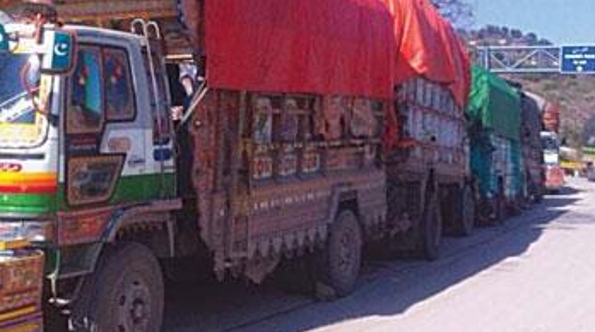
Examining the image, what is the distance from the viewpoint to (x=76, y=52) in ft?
19.7

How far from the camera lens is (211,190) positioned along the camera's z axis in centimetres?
758

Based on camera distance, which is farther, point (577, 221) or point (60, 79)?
point (577, 221)

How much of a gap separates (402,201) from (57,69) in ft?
26.1

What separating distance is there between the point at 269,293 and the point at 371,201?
183 cm

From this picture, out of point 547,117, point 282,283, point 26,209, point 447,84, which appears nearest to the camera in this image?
point 26,209

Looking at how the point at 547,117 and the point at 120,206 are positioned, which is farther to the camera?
the point at 547,117

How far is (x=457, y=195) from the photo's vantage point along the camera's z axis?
16.6 meters

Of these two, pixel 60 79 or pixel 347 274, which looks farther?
pixel 347 274

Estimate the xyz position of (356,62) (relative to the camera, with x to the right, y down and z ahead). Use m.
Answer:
(0.63, -1.11, 10.21)

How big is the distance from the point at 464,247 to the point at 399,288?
16.0ft

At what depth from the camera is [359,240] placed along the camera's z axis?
10.8 m

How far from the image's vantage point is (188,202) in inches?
291

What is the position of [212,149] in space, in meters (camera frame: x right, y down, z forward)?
(-0.68, -0.13, 7.65)

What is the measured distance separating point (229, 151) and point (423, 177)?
234 inches

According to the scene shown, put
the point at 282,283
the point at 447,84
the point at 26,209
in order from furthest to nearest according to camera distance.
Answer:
1. the point at 447,84
2. the point at 282,283
3. the point at 26,209

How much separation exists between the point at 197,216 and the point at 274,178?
1.41 meters

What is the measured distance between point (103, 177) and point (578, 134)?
173 ft

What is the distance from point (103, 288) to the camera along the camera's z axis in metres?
6.25

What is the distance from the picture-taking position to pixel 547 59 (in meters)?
47.6

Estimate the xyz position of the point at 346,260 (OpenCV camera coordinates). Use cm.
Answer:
(53, 103, 1048)

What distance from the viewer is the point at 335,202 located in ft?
33.2

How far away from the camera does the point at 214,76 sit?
739 centimetres
